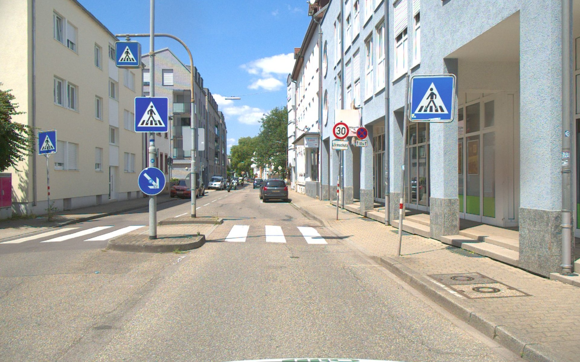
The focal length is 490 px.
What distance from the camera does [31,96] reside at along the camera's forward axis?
19.4 metres

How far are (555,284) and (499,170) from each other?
5551 millimetres

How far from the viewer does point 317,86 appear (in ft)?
108

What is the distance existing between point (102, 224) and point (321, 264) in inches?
420

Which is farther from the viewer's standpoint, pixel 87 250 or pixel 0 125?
pixel 0 125

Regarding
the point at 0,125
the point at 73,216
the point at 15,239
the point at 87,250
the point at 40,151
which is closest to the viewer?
the point at 87,250

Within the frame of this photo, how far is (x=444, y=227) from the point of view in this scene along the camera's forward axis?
10945 mm

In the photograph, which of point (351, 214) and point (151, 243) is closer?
point (151, 243)

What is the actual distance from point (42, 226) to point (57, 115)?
284 inches

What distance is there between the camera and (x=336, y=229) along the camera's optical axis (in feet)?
50.3

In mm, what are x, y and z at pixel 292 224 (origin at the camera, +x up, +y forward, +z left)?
(-1510, 16733, 63)

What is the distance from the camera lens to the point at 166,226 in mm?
15591

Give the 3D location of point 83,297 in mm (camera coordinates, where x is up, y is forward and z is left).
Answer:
(-1470, 6301, 2733)

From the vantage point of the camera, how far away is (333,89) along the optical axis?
26.3 meters

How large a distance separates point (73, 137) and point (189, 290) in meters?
19.7

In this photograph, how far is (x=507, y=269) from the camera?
25.1 feet

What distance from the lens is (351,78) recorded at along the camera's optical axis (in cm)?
2150

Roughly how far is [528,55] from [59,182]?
2043 centimetres

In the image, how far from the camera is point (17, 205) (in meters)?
19.2

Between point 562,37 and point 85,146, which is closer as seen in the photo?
point 562,37

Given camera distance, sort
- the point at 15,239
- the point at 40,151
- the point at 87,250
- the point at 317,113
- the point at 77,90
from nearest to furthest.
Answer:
the point at 87,250 → the point at 15,239 → the point at 40,151 → the point at 77,90 → the point at 317,113

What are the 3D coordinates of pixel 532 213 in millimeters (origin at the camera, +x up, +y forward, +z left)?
(-520, 7442, -3632)

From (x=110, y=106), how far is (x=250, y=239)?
20627mm
